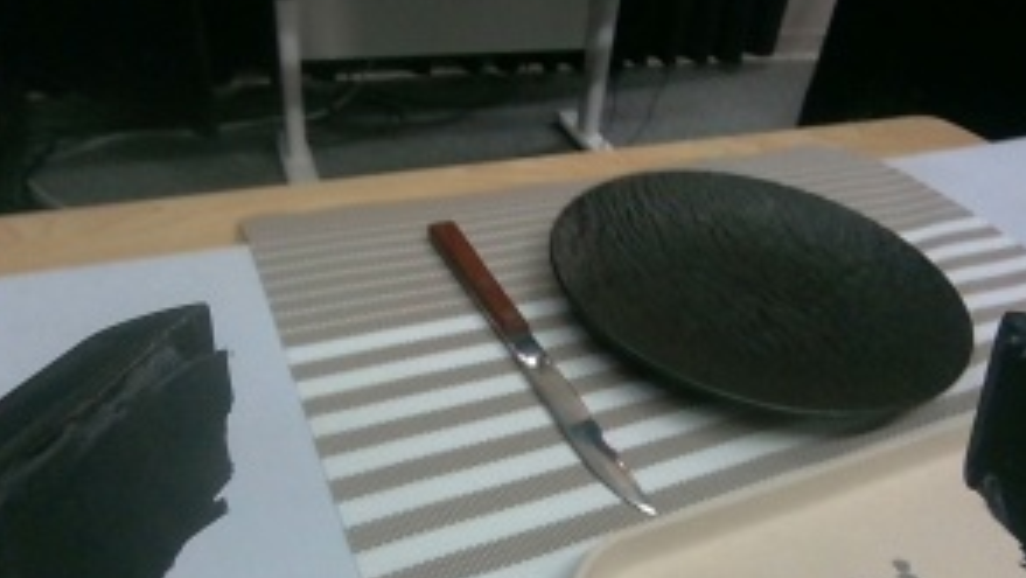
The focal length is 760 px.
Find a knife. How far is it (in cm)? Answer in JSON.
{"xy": [555, 387], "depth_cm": 32.8}
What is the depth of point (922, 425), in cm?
33.4
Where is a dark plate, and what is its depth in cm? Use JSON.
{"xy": [740, 281], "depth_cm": 39.9}
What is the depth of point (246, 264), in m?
0.385
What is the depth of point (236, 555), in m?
0.252
